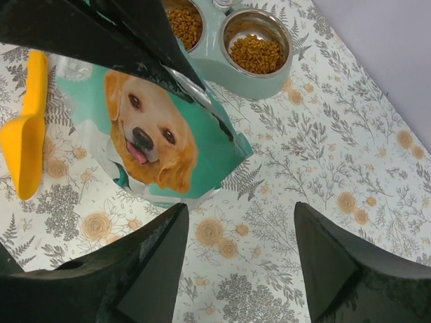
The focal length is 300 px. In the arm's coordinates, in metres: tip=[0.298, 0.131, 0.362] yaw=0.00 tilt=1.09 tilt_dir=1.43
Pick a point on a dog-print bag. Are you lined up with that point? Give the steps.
Dog-print bag: pixel (152, 140)
Where the gripper would land if lowered straight down: (187, 226)
Gap right in the image ≈ -0.048 m
Gap up in the image ≈ 0.061 m
Image right, in the arm's axes = (cos(yaw), sin(yaw)) = (cos(0.00), sin(0.00)) = (1.000, 0.000)
Image up, in the arm's axes = (-sin(yaw), cos(yaw)) = (0.000, 1.000)
Move = gap right × image right + gap up × image up = -0.048 × (1.000, 0.000) + 0.061 × (0.000, 1.000) = (-0.048, 0.061) m
New position = tip + move = (0.298, 0.131) + (-0.048, 0.061) = (0.250, 0.192) m
Distance to move = √((-0.048)² + 0.061²) = 0.078 m
Lined up (within 0.02 m)? 0.078 ≥ 0.02, so no
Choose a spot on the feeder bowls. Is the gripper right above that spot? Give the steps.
Feeder bowls: pixel (251, 84)
Where the gripper would land if lowered straight down: (187, 226)
Gap right in the image ≈ 0.100 m
Gap up in the image ≈ 0.243 m
Image right, in the arm's axes = (cos(yaw), sin(yaw)) = (cos(0.00), sin(0.00)) = (1.000, 0.000)
Image up, in the arm's axes = (-sin(yaw), cos(yaw)) = (0.000, 1.000)
Move = gap right × image right + gap up × image up = 0.100 × (1.000, 0.000) + 0.243 × (0.000, 1.000) = (0.100, 0.243) m
New position = tip + move = (0.298, 0.131) + (0.100, 0.243) = (0.398, 0.374) m
Distance to move = √(0.100² + 0.243²) = 0.263 m
Lined up (within 0.02 m)? 0.263 ≥ 0.02, so no
